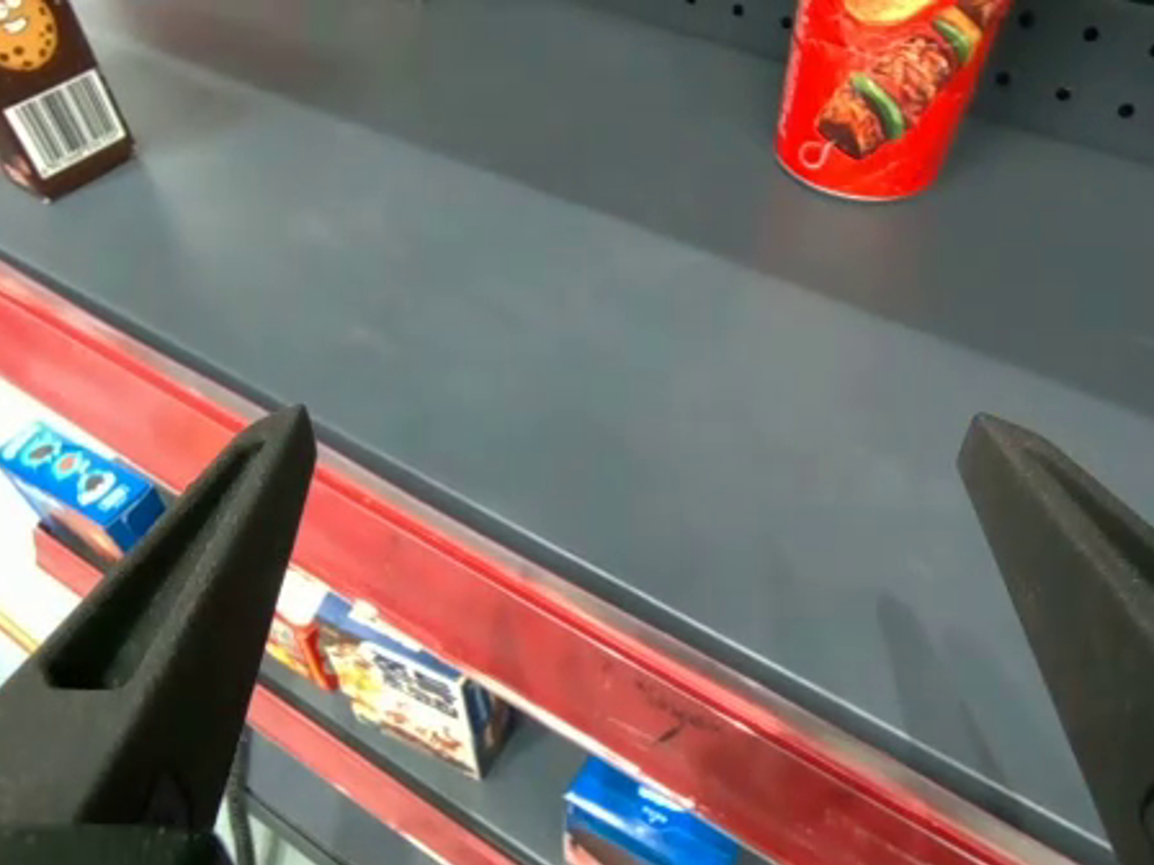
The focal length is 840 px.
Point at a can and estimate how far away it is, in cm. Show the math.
Location: (887, 55)
Endpoints: (786, 75), (966, 105)
Apparent size = sqrt((966 - 786)^2 + (105 - 75)^2) = 182 px
Real size: about 6.2 cm
Distance = focal length * real size / apparent size = 840 * 6.2 / 182 = 28.6 cm
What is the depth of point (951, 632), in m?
0.20
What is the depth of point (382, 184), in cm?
29.8
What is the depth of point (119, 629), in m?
0.08
